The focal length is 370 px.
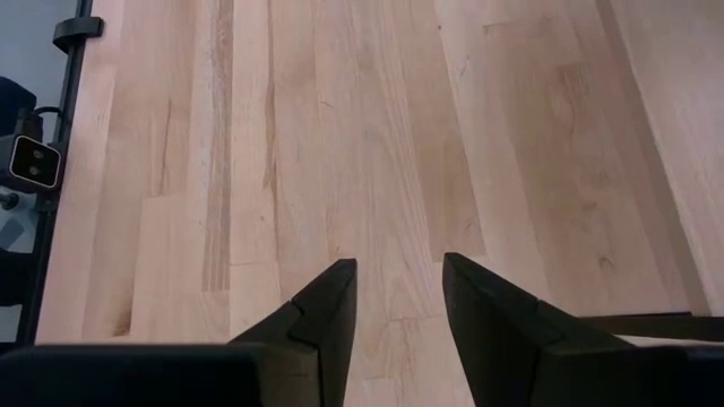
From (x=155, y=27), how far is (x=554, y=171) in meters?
0.481

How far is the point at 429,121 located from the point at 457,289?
0.999ft

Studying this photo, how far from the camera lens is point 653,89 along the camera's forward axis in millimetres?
201

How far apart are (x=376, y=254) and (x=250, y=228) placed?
12.4cm

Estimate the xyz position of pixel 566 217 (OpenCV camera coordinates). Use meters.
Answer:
(0.185, 0.010, 0.332)

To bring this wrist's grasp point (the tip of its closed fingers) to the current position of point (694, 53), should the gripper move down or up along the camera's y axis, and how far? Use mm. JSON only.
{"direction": "up", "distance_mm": 105}

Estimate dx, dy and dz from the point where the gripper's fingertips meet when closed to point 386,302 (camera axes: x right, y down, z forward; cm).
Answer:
(1.1, 6.5, 21.3)

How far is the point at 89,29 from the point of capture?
0.440m

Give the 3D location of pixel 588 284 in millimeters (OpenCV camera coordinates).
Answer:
(195, 67, 313)

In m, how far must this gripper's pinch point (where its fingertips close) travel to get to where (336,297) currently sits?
0.038

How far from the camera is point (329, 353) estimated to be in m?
0.064

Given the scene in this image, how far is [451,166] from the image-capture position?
0.356m

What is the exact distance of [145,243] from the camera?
0.358 meters

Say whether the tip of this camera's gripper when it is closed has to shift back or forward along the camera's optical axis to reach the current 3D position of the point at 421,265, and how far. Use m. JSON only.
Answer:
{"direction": "forward", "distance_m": 0.221}

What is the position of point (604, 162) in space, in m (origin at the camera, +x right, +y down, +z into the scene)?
(0.229, -0.042, 0.344)

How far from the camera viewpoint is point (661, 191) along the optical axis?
7.52 inches

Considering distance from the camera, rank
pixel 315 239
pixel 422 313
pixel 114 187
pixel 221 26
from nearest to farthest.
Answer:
pixel 422 313 → pixel 315 239 → pixel 114 187 → pixel 221 26

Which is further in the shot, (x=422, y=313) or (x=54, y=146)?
(x=54, y=146)

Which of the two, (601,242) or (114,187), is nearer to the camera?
(601,242)

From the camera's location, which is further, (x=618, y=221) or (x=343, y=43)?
(x=343, y=43)

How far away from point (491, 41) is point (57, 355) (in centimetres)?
44.3

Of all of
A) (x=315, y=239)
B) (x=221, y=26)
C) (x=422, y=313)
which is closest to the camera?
(x=422, y=313)

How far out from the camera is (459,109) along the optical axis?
0.374 m

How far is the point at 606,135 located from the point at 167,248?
0.439 meters

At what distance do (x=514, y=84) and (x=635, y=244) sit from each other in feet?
0.621

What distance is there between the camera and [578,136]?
1.162ft

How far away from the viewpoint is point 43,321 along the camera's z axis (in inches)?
13.49
